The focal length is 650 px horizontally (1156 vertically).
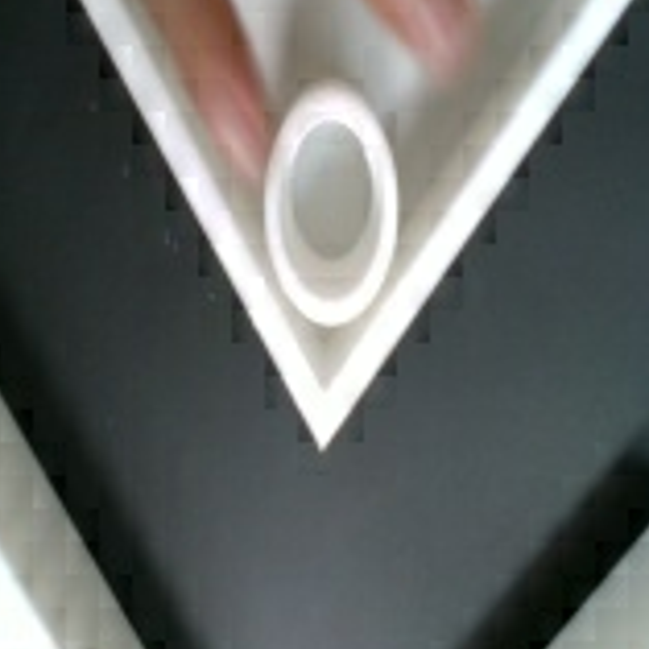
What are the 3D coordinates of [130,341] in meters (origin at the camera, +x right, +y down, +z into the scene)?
(-0.056, 0.003, 0.190)

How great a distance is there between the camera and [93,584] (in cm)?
18.9

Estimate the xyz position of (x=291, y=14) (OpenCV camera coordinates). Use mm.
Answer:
(-9, -47, 178)

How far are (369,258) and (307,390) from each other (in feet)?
0.081

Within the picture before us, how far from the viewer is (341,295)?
0.164 metres

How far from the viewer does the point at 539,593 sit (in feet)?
0.673

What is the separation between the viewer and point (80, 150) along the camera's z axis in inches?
7.17

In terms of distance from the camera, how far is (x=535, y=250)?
0.622 feet

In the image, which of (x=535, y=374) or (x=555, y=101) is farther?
(x=535, y=374)

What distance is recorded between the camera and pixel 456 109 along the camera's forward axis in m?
0.183

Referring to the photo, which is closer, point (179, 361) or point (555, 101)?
point (555, 101)

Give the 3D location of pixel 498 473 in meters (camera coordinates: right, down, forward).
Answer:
(0.053, 0.026, 0.199)

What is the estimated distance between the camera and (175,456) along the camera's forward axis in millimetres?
195

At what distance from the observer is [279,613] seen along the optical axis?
0.664ft

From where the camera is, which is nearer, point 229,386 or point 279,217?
point 279,217

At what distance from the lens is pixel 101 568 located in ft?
0.661

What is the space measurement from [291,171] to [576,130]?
0.081 m

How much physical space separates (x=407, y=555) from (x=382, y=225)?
69mm

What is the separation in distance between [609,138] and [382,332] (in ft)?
0.250

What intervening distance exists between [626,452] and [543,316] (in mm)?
37

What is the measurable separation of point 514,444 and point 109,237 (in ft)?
0.407
